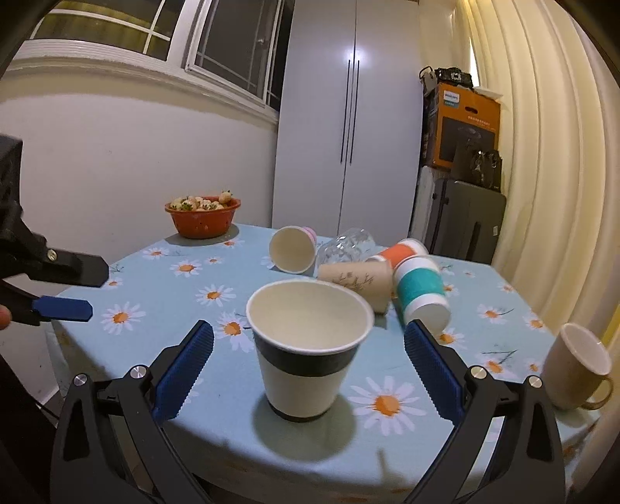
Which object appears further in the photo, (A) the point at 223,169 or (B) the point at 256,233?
(A) the point at 223,169

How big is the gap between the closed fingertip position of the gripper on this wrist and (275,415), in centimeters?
9.1

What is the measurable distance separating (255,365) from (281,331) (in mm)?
78

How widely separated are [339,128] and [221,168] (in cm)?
87.7

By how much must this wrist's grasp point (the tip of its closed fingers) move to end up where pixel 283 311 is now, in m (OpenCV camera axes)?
(-0.017, -0.001, 0.027)

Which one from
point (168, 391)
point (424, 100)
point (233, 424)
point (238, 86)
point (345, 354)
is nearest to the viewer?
point (168, 391)

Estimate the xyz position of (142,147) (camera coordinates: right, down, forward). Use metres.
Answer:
(-0.539, -0.362, 0.583)

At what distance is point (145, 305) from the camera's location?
0.256 metres

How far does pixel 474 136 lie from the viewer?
100.7cm

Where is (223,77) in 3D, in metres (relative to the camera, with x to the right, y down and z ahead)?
(-0.423, -0.914, 0.893)

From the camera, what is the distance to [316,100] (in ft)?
4.652

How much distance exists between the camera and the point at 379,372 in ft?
0.661

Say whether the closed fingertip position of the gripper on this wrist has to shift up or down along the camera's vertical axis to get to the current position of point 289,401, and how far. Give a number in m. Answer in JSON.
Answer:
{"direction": "down", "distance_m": 0.056}

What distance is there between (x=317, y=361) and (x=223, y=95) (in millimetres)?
1184

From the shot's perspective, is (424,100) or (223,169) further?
(424,100)

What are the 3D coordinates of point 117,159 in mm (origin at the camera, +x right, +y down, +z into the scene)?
(-566, -294, 498)

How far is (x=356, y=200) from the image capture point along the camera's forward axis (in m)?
1.613

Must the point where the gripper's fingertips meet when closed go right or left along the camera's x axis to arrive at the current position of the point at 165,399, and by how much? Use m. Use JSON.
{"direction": "left", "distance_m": 0.049}

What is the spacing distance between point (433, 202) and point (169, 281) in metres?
1.367

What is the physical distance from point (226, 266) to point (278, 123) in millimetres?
1564

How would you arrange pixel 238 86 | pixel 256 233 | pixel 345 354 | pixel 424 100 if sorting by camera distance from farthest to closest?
1. pixel 424 100
2. pixel 238 86
3. pixel 256 233
4. pixel 345 354

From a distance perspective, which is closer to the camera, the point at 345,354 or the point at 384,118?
the point at 345,354

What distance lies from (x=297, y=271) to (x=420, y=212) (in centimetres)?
134.9

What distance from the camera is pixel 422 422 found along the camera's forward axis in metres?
0.144

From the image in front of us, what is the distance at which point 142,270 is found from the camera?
0.338 m

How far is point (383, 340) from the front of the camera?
0.808 feet

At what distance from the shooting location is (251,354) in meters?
0.214
